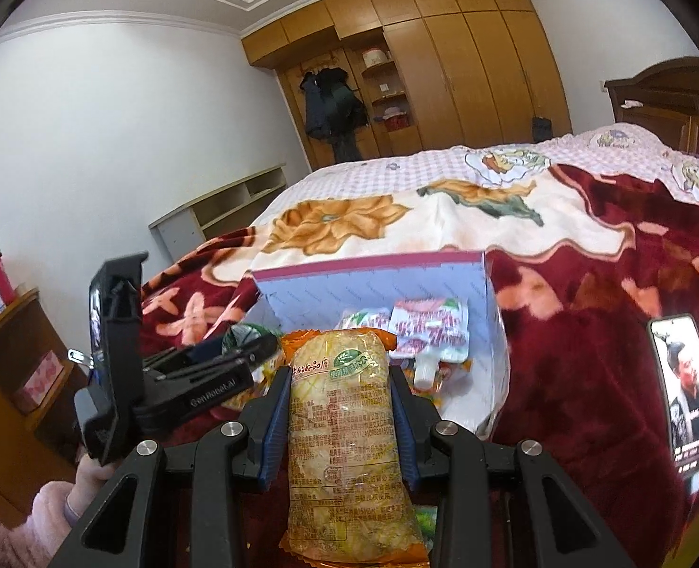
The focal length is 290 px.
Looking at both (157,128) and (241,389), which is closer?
(241,389)

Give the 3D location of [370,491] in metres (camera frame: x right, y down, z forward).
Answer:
(0.007, 0.064, 0.073)

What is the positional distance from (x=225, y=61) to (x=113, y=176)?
1830 millimetres

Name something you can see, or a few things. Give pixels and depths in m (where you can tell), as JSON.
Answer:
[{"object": "long yellow-orange snack bag", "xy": [345, 430], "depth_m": 0.088}, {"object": "box", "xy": [494, 341]}]

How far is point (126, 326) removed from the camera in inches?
4.94

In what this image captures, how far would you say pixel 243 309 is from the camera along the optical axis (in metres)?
0.418

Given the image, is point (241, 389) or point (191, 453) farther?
point (241, 389)

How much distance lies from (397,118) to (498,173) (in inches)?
93.57

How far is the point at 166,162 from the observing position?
1.536 metres

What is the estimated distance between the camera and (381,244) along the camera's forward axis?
523 mm

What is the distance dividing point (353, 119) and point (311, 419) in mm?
3445

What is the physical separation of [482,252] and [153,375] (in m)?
0.276

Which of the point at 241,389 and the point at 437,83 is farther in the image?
the point at 437,83

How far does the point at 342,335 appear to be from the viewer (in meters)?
0.116

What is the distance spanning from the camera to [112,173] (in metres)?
1.163

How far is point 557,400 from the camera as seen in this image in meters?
0.160

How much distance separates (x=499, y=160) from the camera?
78.3 centimetres

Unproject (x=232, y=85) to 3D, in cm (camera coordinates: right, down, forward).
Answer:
(-110.8, -194.6, 217.0)
